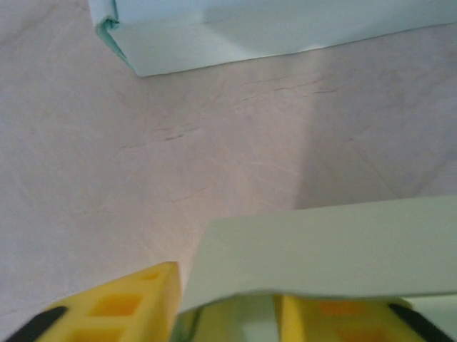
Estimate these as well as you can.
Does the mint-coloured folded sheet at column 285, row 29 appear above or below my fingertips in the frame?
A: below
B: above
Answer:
B
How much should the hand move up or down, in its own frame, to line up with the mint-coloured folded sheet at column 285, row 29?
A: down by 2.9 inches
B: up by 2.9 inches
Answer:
B
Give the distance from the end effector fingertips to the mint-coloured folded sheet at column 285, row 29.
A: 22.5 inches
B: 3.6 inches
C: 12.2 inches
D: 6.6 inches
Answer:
B
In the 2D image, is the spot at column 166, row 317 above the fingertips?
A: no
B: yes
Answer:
A
